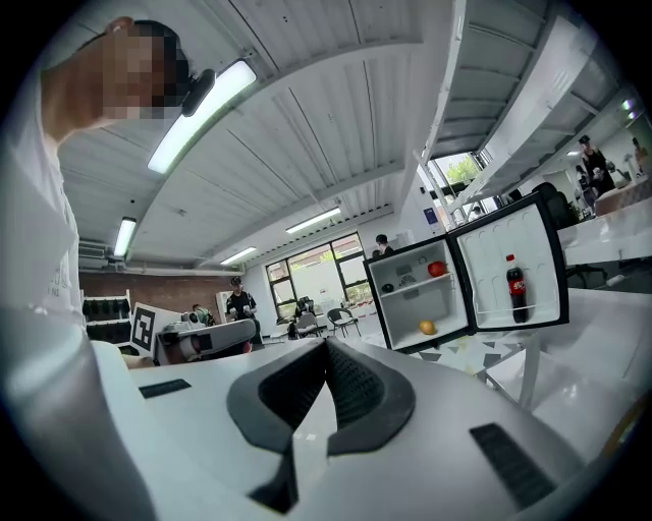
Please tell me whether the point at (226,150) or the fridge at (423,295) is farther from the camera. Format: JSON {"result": "point at (226,150)"}
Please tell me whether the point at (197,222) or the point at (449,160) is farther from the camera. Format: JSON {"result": "point at (449,160)"}
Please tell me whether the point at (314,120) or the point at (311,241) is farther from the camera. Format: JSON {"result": "point at (311,241)"}
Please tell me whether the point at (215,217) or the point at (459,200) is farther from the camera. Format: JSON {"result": "point at (215,217)"}
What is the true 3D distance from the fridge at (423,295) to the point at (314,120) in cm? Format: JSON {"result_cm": 194}
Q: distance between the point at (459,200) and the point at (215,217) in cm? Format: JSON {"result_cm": 331}
